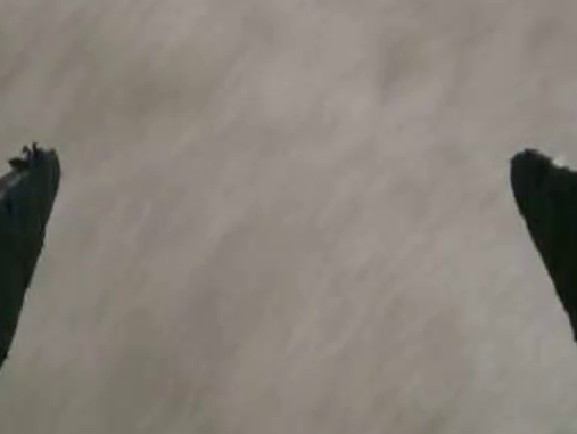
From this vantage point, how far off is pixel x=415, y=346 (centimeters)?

36.9 centimeters.

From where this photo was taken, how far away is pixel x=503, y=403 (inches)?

14.7 inches.

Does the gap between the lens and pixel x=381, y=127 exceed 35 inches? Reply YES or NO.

NO.

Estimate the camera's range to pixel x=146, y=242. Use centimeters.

33.2 centimeters.

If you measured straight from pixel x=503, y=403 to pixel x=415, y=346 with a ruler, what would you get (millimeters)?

63 millimeters.

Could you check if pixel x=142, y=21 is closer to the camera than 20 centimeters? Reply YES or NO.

NO.

